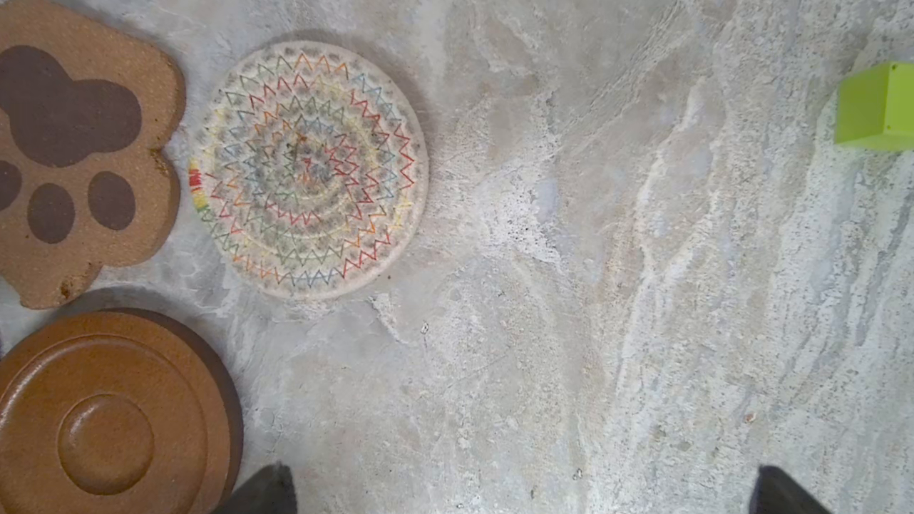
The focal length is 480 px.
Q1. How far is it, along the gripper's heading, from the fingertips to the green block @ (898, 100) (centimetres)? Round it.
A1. roughly 14 centimetres

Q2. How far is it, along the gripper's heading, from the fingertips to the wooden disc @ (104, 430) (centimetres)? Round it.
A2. roughly 9 centimetres

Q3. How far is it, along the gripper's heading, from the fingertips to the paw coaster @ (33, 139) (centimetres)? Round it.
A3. roughly 14 centimetres

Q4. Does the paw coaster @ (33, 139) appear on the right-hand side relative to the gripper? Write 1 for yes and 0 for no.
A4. 0

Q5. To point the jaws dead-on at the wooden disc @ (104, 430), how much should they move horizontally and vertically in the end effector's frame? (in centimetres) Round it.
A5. left 18 centimetres, down 9 centimetres

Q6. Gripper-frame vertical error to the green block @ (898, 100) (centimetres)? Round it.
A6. up 4 centimetres

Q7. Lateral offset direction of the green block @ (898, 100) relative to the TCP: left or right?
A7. right

